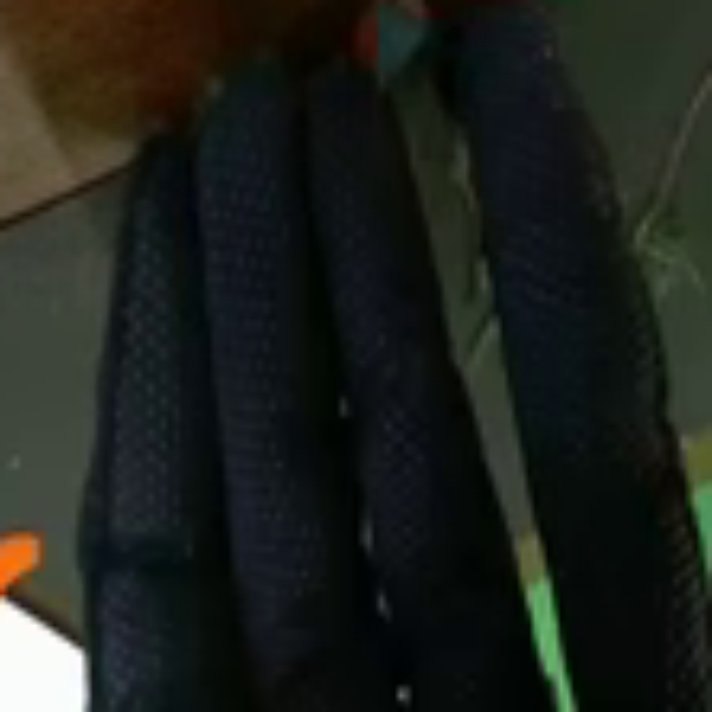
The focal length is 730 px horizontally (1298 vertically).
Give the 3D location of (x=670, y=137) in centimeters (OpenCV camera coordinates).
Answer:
(8.3, -3.3, 18.2)

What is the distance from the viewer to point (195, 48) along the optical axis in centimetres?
12.2

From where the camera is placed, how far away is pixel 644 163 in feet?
0.614

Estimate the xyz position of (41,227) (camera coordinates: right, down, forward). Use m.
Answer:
(-0.054, -0.012, 0.139)

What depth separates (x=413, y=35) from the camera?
5.17 inches

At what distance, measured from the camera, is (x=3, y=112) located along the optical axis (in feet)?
0.399

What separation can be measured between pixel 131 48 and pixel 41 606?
152 mm

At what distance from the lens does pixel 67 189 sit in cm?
13.5

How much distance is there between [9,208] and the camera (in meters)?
0.135

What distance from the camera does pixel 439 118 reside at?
0.496 ft

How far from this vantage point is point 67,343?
0.535ft

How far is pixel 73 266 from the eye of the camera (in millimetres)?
149

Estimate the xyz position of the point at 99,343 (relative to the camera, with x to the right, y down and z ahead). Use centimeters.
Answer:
(-5.3, -0.1, 16.6)
